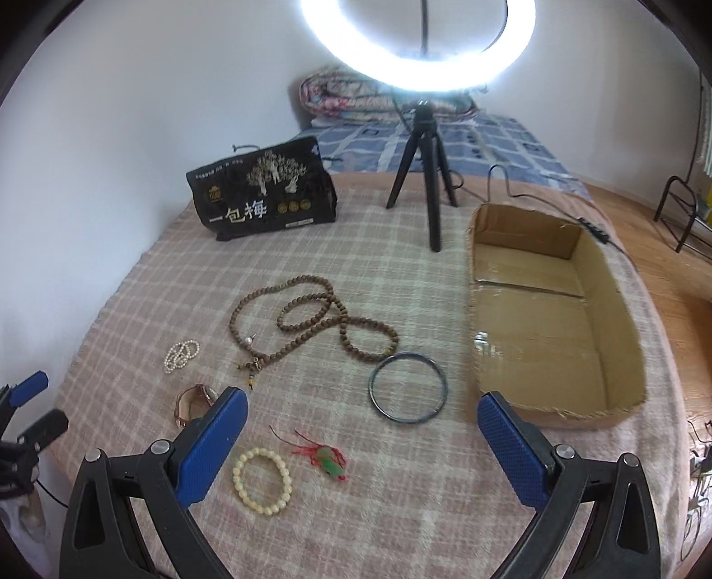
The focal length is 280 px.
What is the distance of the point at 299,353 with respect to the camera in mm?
277

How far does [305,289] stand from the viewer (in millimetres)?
342

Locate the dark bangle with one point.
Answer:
(408, 387)

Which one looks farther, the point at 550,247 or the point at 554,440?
the point at 550,247

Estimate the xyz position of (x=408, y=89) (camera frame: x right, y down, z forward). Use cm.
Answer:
(6.2, -24.3, 27.0)

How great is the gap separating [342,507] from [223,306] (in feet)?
0.928

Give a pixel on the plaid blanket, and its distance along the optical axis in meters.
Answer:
[403, 274], 0.337 meters

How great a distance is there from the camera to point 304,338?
0.286 metres

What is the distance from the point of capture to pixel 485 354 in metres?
0.240

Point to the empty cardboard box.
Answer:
[624, 356]

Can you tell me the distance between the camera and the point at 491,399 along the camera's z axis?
0.299 ft

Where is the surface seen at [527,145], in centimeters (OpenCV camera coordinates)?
(61.5, -53.5, 77.0)

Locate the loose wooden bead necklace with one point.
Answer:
[312, 320]

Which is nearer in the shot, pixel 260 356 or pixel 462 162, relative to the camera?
pixel 260 356

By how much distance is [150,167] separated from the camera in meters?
0.465

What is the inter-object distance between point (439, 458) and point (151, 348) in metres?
0.379

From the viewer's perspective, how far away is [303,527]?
0.159 meters

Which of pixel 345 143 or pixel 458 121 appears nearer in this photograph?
pixel 345 143

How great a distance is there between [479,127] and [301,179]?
0.929 m

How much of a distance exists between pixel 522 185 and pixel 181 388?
0.681 metres

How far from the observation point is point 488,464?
0.571 ft
